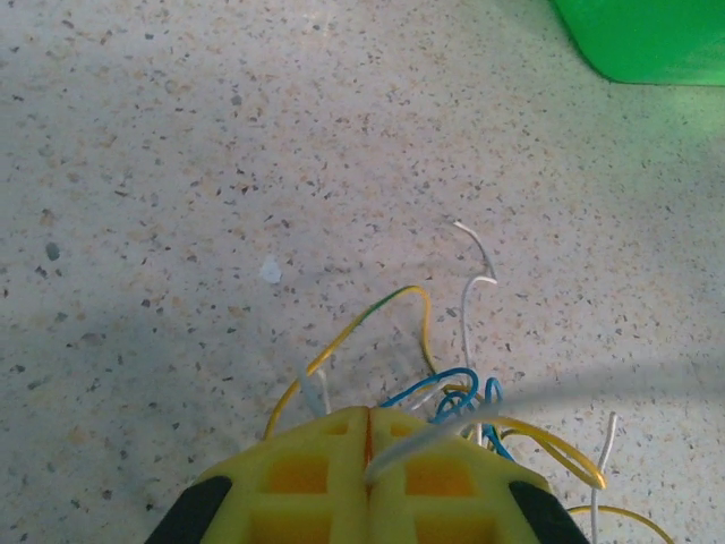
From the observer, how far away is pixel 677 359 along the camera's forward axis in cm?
22.2

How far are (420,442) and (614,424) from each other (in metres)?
0.157

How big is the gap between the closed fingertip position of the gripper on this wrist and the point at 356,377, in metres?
0.057

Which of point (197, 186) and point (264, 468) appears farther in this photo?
point (197, 186)

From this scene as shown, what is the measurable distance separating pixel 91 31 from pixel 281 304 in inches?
4.70

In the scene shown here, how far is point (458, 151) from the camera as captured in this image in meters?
0.211

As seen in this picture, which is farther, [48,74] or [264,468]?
[48,74]

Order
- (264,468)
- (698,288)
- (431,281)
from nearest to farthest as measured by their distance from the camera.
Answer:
(264,468)
(431,281)
(698,288)

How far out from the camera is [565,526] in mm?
53

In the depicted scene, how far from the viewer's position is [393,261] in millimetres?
173

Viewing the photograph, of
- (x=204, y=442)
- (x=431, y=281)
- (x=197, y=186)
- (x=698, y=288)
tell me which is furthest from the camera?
(x=698, y=288)

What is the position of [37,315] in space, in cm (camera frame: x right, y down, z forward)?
(-8.9, 1.2, 11.9)

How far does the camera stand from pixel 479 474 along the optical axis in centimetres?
6.5

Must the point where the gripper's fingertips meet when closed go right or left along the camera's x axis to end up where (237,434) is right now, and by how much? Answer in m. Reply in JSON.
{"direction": "left", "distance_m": 0.038}

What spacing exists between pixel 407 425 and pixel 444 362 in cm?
8.8

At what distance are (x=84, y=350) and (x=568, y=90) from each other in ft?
0.943

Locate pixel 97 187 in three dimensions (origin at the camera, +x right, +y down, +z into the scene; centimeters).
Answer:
(-8.3, -2.6, 13.8)

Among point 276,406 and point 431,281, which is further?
point 431,281

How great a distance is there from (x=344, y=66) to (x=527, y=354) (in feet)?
0.493

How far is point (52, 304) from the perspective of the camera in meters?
0.122

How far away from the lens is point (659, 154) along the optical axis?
0.290m

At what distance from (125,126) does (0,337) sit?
7.6 cm

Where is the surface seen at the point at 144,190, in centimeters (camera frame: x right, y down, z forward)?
(-7.1, -2.6, 14.3)

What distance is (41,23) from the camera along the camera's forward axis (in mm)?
149

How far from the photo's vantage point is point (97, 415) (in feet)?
0.383

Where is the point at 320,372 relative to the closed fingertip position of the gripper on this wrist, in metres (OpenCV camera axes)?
(-0.015, -0.001, 0.052)

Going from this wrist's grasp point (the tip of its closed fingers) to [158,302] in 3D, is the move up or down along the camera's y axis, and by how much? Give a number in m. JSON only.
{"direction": "up", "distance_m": 0.025}
